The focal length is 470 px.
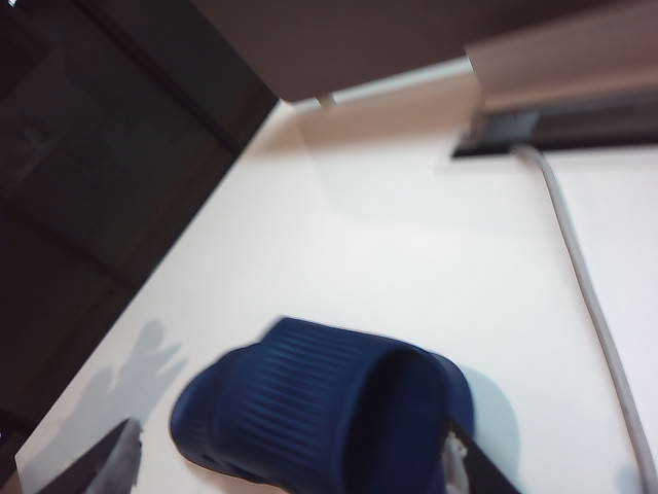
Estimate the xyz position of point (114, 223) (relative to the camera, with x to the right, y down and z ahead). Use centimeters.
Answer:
(-123.5, -12.2, 263.4)

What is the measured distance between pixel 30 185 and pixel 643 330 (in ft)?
8.889

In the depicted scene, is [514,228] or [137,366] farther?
[137,366]

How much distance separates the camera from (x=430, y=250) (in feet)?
1.371

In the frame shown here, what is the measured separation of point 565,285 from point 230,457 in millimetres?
246

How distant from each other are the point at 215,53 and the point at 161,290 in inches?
104.06

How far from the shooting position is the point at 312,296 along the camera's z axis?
0.489 metres

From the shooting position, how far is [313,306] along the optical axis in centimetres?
47.9

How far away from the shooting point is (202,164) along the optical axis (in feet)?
9.766

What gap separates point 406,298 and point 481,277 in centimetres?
6.8

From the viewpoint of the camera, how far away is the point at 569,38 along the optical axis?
40.0 centimetres

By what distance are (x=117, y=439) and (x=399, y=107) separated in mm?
583

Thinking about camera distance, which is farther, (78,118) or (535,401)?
(78,118)

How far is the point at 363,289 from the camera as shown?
44.3 cm

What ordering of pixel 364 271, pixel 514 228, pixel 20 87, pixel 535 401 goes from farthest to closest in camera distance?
1. pixel 20 87
2. pixel 364 271
3. pixel 514 228
4. pixel 535 401

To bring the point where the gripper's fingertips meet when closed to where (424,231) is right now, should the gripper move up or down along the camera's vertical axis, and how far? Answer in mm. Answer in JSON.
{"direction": "up", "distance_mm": 51}

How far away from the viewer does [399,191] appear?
0.502 metres

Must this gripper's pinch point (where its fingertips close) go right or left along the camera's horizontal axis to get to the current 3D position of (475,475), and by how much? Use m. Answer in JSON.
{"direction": "right", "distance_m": 0.033}

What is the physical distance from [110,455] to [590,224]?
337 mm

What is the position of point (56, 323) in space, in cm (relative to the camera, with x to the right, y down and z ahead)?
(-147.0, 41.1, 247.7)

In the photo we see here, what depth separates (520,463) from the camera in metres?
0.271

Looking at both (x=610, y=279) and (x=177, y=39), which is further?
(x=177, y=39)

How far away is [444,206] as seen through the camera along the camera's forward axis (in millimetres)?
441

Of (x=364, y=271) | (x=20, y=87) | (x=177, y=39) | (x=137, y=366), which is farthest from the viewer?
(x=177, y=39)

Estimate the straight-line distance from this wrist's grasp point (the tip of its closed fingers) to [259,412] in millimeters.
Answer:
191

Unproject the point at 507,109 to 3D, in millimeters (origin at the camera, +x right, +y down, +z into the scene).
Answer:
(171, -135, 467)

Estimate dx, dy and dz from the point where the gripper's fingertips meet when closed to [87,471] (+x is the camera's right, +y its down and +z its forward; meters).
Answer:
(-0.032, 0.000, -0.019)
